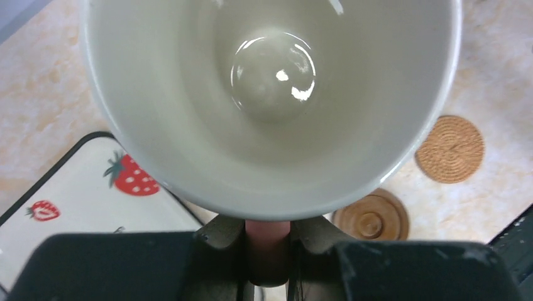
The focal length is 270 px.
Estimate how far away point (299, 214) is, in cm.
7.5
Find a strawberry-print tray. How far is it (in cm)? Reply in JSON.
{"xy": [97, 194], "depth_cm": 39.2}
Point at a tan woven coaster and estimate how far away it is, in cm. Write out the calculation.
Position in the image: (450, 152)
Endpoints: (434, 179), (471, 123)
Span in pixels = sqrt((471 - 434)**2 + (179 - 123)**2) = 67 px
Actual span ~ 9.9 cm
Depth = focal length * actual span / span in pixels = 270 * 9.9 / 67 = 39.9 cm
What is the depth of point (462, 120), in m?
0.393
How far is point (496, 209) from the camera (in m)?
0.394
